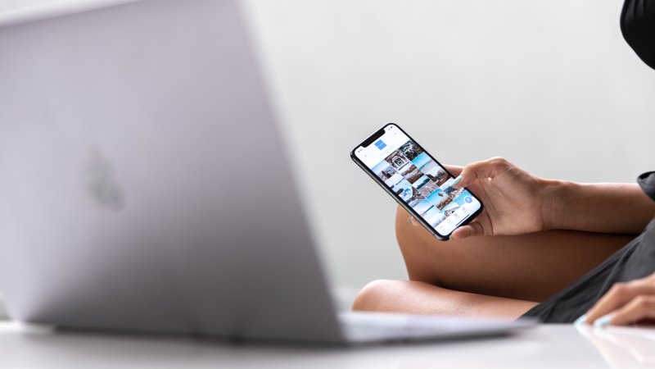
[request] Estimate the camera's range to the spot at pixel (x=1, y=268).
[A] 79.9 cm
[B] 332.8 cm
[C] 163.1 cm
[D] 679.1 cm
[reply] [A] 79.9 cm
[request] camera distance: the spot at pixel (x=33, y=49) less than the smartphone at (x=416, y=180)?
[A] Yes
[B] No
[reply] [A] Yes
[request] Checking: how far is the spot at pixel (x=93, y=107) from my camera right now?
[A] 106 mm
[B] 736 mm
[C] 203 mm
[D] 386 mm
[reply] [B] 736 mm
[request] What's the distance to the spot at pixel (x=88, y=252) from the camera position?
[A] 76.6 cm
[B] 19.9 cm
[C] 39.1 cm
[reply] [A] 76.6 cm
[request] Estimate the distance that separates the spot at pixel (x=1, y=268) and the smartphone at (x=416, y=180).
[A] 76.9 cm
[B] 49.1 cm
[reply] [B] 49.1 cm
